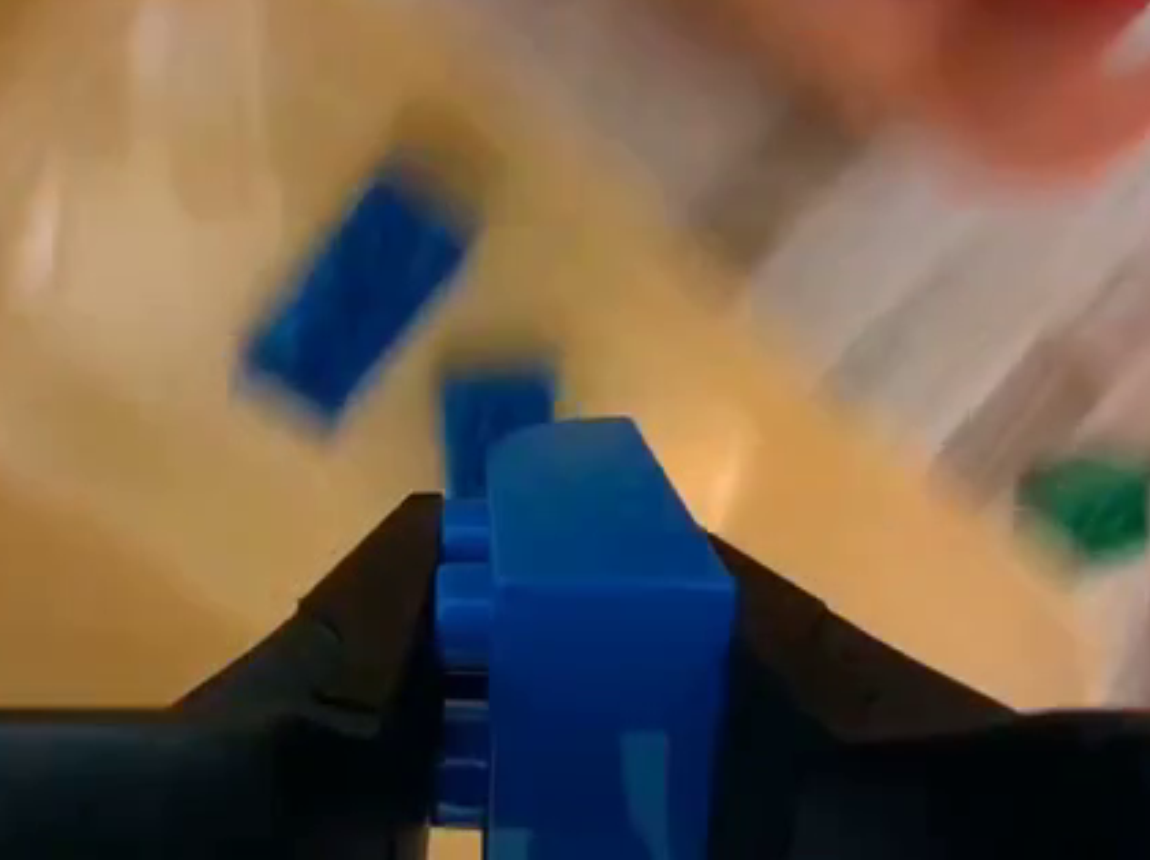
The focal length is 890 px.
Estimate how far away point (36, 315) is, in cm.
23.2
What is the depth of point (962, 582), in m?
0.325
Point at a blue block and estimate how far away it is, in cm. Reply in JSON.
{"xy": [386, 260], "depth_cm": 22.1}
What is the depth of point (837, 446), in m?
0.292
